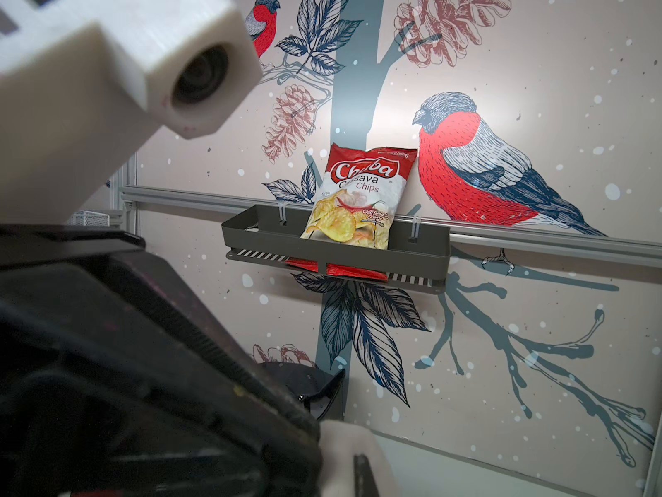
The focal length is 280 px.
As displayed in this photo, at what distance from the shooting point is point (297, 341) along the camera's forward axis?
2.271 feet

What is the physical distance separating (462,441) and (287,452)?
2.172 feet

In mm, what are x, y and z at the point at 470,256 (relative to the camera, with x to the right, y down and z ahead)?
(287, 15, 548)

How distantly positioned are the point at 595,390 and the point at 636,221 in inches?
11.91

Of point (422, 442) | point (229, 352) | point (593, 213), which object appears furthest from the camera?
point (422, 442)

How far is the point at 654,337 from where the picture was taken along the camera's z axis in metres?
0.454

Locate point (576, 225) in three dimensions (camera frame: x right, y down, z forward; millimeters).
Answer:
(450, -38, 474)

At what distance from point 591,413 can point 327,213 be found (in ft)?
2.026

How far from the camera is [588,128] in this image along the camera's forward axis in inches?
17.75

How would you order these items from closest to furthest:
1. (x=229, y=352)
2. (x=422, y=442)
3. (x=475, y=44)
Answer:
1. (x=229, y=352)
2. (x=475, y=44)
3. (x=422, y=442)

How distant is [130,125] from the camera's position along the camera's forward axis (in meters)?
0.079

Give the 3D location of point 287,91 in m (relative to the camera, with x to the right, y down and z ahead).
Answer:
(-0.095, -0.330, 0.636)

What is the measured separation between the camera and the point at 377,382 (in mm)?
631

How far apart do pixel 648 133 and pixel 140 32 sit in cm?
68.9

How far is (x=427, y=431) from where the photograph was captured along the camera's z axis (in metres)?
0.592

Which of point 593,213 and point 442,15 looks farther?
point 442,15

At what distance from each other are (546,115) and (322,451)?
62.1 centimetres

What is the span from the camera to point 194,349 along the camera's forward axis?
82 mm

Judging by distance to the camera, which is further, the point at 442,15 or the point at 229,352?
the point at 442,15

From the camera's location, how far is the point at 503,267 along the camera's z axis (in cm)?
53.0

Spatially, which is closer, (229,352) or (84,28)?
(84,28)

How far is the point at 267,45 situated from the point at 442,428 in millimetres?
875

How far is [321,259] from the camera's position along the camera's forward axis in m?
0.462
